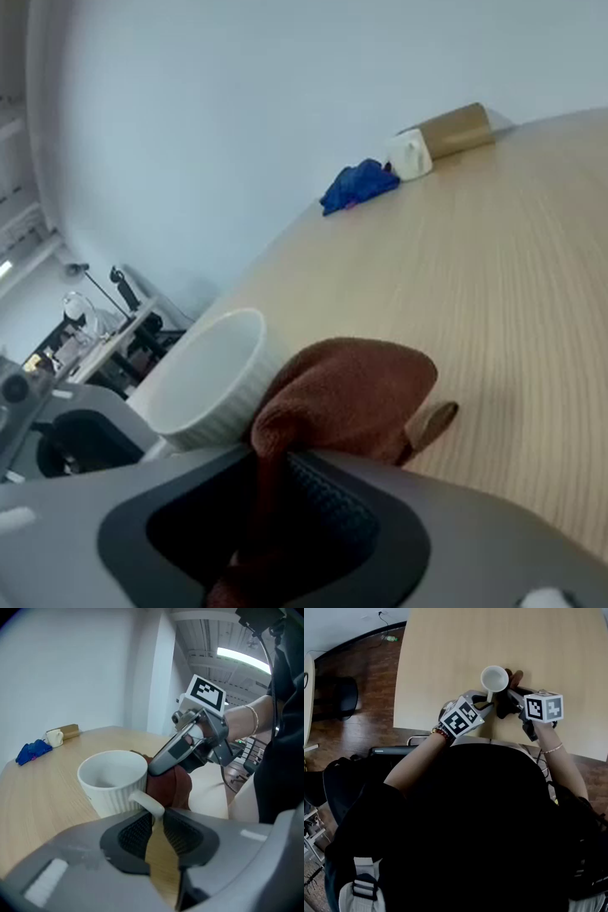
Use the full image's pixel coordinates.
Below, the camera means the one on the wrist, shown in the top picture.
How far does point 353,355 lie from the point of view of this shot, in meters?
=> 0.12 meters
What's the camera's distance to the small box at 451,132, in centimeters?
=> 48 centimeters
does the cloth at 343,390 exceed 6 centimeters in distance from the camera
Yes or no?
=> yes
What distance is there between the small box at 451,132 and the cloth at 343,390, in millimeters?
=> 640 millimeters
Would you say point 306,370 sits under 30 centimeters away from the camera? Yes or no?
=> yes
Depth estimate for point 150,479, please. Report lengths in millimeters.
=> 59 millimeters
